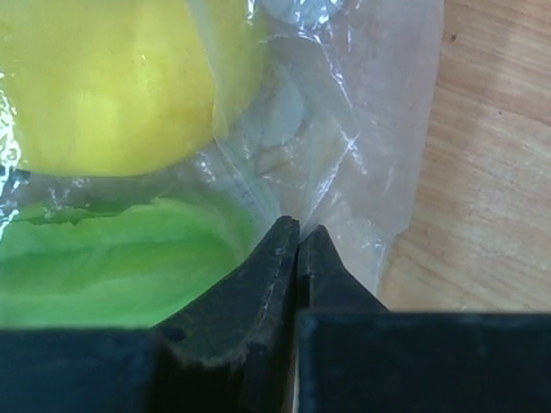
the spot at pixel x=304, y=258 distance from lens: 11.4 centimeters
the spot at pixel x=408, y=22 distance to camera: 16.4 centimeters
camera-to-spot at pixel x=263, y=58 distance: 17.1 centimeters
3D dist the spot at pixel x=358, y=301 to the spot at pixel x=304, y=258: 2.5 centimeters
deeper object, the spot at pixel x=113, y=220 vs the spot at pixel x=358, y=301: the spot at pixel x=113, y=220
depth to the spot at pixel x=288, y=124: 17.4 centimeters
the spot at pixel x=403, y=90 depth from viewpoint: 16.8 centimeters
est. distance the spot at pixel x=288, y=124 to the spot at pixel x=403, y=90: 3.8 centimeters
